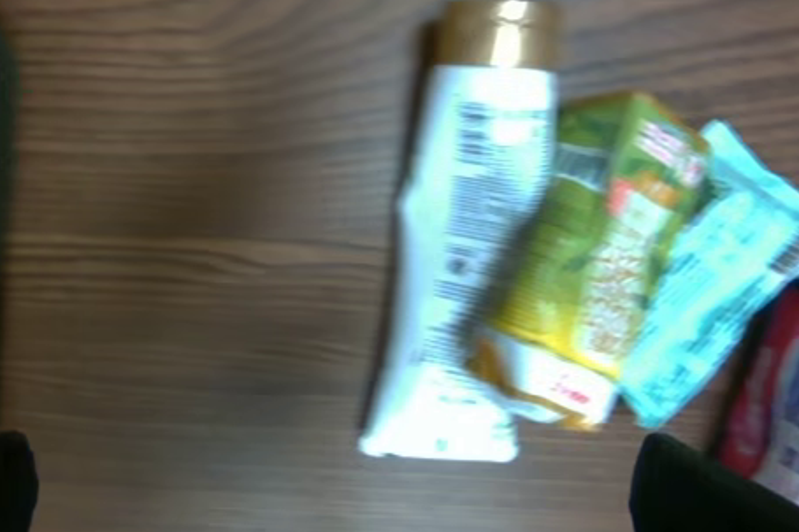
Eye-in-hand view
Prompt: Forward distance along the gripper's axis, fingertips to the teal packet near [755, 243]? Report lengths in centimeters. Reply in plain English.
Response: Measured along the approach axis, the fingertips are short of the teal packet near [755, 243] by 15.3 centimeters.

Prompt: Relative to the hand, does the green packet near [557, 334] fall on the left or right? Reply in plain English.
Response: Relative to my fingers, the green packet near [557, 334] is on my right.

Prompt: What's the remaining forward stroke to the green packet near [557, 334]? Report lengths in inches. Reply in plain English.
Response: Along the gripper's pointing direction, the green packet near [557, 334] lies ahead of the fingertips by 4.3 inches.

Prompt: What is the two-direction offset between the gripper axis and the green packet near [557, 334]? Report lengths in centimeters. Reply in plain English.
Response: The in-plane displacement from the gripper axis to the green packet near [557, 334] amounts to 8.8 centimeters to the right and 4.6 centimeters down.

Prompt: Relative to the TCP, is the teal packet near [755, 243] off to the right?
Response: yes

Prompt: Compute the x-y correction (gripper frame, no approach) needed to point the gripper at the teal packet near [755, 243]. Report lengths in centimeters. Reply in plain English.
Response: In the tool frame, pointing the fingers straight at the teal packet near [755, 243] calls for a shift of 18.7 centimeters to the right and 2.7 centimeters down.

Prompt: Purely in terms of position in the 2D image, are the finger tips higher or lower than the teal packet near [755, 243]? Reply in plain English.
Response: The finger tips are lower in the 2D image.

